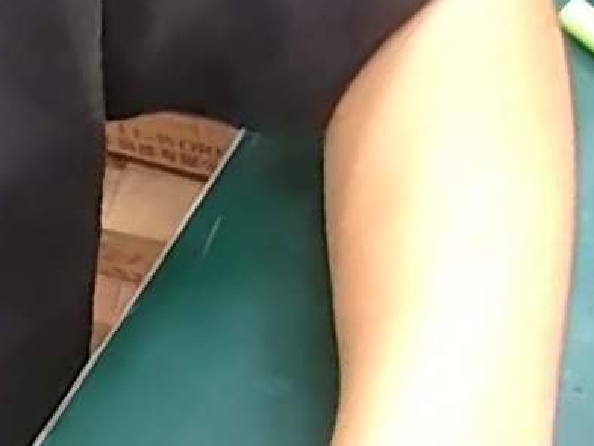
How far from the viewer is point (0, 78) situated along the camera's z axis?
25.7 cm

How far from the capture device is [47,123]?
278 millimetres

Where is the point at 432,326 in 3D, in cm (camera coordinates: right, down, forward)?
(3.6, 2.8, 26.6)

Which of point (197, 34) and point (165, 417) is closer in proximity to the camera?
point (197, 34)

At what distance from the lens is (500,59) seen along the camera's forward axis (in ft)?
1.033

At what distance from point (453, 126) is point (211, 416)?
0.418 feet

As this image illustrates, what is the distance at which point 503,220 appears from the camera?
0.286 m

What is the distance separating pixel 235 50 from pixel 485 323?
0.111m

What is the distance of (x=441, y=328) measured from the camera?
0.266 metres

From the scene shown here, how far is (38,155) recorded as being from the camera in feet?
0.935

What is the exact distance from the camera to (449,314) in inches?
10.54

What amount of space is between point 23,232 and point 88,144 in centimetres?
3.6

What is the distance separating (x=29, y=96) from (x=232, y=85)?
7.5 cm

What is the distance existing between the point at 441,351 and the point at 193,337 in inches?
4.46

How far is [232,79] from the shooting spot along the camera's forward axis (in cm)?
31.7

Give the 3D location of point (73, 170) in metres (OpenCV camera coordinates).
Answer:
(-0.069, -0.016, 0.300)

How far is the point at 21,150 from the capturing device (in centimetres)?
27.9

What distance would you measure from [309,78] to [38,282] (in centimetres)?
11.4

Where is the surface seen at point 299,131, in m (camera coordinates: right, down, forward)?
(0.001, -0.030, 0.325)
